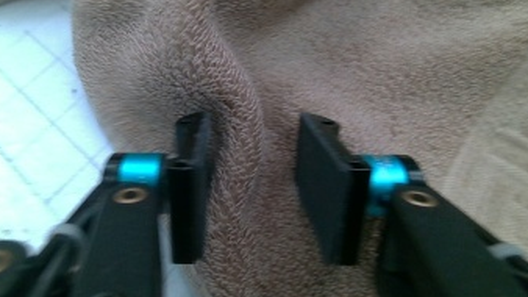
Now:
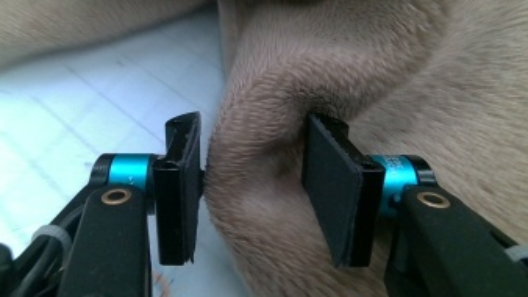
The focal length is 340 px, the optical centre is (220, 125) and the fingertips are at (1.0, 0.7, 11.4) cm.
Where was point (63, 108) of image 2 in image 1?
[53, 41]
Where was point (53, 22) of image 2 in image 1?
out of view
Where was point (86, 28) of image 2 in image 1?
out of view
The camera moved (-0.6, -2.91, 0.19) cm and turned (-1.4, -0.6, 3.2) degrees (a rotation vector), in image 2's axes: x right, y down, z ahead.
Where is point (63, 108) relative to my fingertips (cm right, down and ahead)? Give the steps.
Match in image 1: (53, 41)
Lens distortion: small
Corrected for the turn = (53, 41) rotated by (1.4, 0.6, -3.2) degrees = (52, 42)
Parallax in y = 42 − 108 = -66 px
Pixels from centre = 42 − 125 = -83 px
Depth = (focal length × move down − pixels from centre × move ahead) / parallax = (340 × (-2.91) − (-83) × 0.19) / (-66) = (-989.4 − (-15.77)) / (-66) = -973.63 / (-66) = 14.8 cm
Right of the camera = (x − centre x) × depth / focal length = (63 − 220) × 14.8 / 340 = -6.8 cm
Down from the camera = (y − centre y) × depth / focal length = (108 − 125) × 14.8 / 340 = -0.7 cm
From the fingertips = (right, down, depth) − fingertips = (-6.8, -0.7, 14.8) − (1.0, 0.7, 11.4) = (-7.8, -1.4, 3.4) cm
Would the fingertips close on that exact spot? no
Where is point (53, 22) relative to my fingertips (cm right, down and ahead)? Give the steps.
Match in image 1: out of view, so can't triangulate
Estimated depth ≈ 15.1 cm
Right of the camera = (x − centre x) × depth / focal length = (53 − 220) × 15.1 / 340 = -7.4 cm
Down from the camera = (y − centre y) × depth / focal length = (22 − 125) × 15.1 / 340 = -4.6 cm
From the fingertips = (right, down, depth) − fingertips = (-7.4, -4.6, 15.1) − (1.0, 0.7, 11.4) = (-8.4, -5.3, 3.7) cm
Would the fingertips close on that exact spot? no
